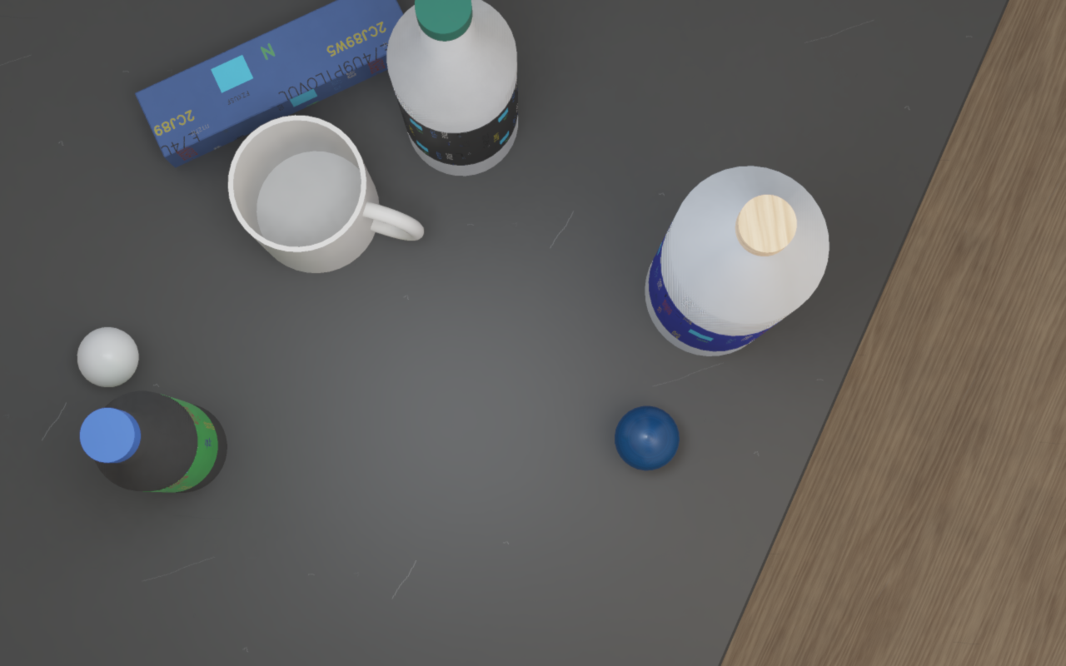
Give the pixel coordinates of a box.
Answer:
(269, 77)

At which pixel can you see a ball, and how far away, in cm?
[646, 438], 124.1 cm

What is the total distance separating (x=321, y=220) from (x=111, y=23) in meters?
0.199

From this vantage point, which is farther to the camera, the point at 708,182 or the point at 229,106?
the point at 229,106

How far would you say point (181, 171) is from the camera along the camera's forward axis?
1300 millimetres

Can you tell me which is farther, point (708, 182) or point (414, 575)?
point (414, 575)

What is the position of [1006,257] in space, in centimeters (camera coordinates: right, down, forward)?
(54.6, -8.7, 221.0)

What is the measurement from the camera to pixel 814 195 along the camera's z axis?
130.0 centimetres

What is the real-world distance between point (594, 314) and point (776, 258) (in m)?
0.297

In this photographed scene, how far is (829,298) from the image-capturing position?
4.243 ft

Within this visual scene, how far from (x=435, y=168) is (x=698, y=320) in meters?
0.266

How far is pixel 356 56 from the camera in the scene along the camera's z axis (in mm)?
1266

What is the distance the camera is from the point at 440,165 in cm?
127.3

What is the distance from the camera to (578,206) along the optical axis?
129.8 cm

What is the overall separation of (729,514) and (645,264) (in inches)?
6.96

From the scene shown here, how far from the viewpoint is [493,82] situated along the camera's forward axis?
3.611 ft

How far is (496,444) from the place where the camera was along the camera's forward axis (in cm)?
128.4

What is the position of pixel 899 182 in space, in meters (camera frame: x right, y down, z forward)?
(0.248, -0.102, 1.300)

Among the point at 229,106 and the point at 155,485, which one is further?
the point at 229,106
